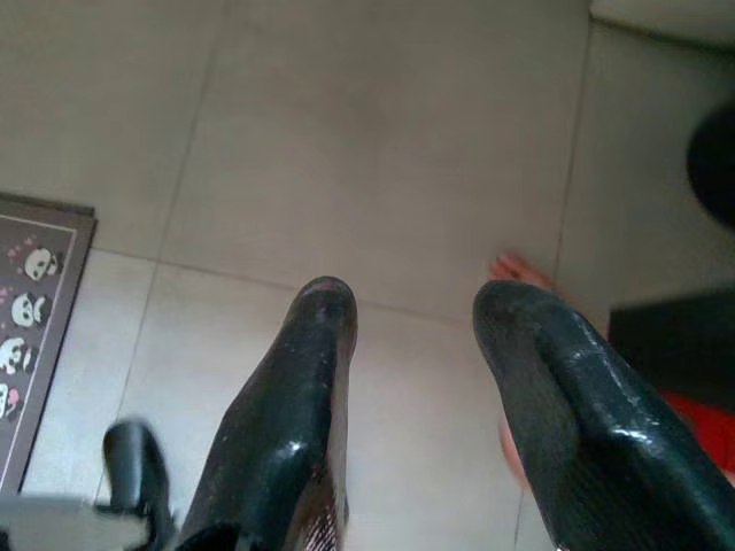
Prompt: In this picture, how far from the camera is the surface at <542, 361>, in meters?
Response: About 0.068 m from the camera.

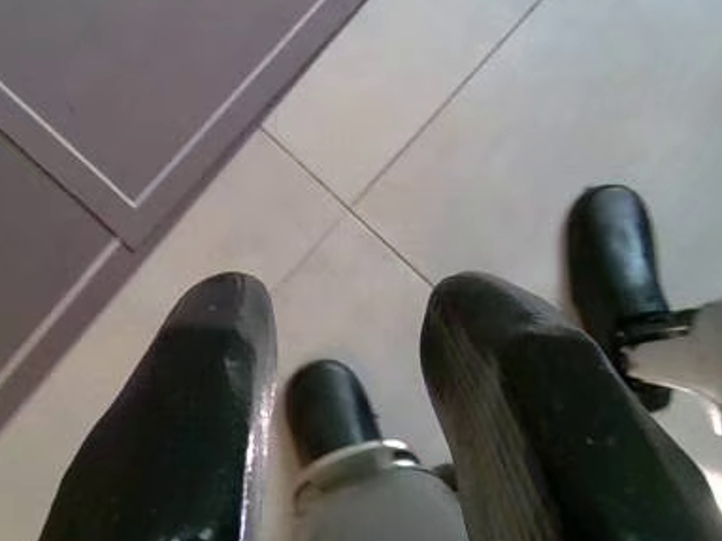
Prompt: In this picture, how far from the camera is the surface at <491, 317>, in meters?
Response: About 0.082 m from the camera.

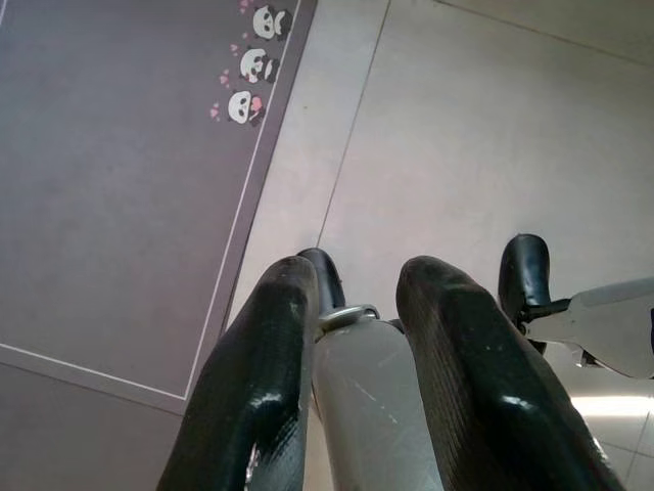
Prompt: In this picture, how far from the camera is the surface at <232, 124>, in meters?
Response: About 0.619 m from the camera.

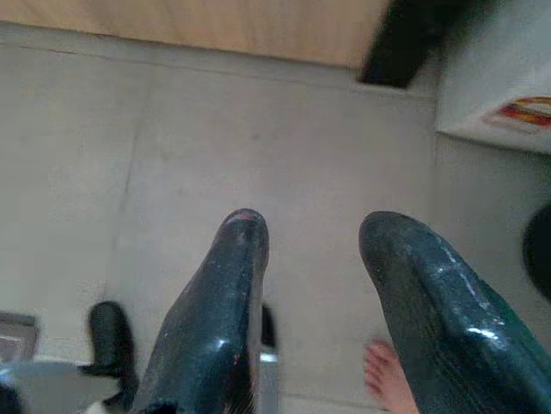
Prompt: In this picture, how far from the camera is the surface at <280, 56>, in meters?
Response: About 0.668 m from the camera.

